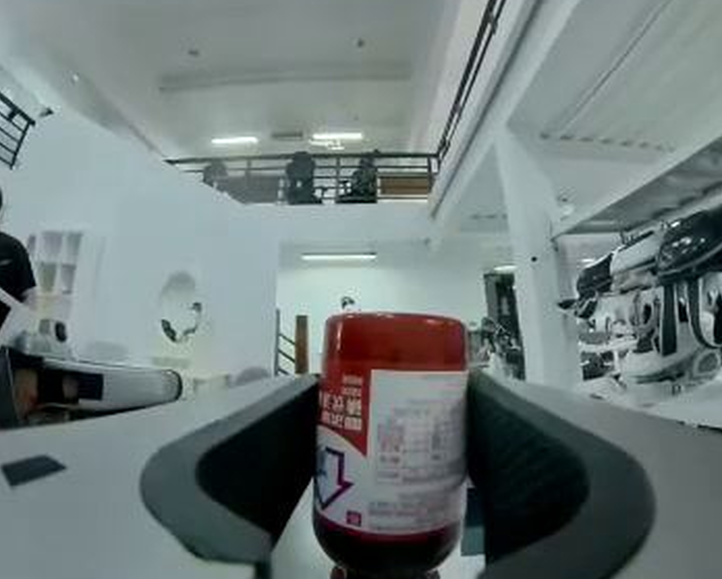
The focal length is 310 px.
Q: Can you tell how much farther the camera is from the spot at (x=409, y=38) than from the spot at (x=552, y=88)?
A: Around 2.86 m.
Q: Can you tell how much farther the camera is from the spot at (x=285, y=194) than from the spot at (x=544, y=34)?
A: Around 3.75 m.
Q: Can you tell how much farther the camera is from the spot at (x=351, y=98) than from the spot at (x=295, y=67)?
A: Around 0.90 m.
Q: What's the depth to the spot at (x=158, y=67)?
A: Around 4.69 m.
